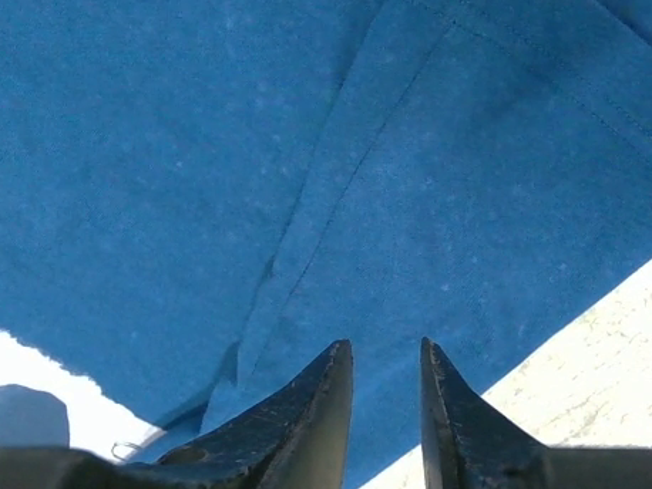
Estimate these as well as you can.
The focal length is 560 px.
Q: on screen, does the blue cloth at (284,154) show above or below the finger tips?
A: In the picture, the blue cloth at (284,154) is above the finger tips.
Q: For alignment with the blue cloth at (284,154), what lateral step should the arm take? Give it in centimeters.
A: 3.7 centimeters left to line up with the blue cloth at (284,154).
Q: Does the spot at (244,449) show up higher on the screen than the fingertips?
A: No.
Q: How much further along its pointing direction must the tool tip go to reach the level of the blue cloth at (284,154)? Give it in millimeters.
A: 79 millimeters.
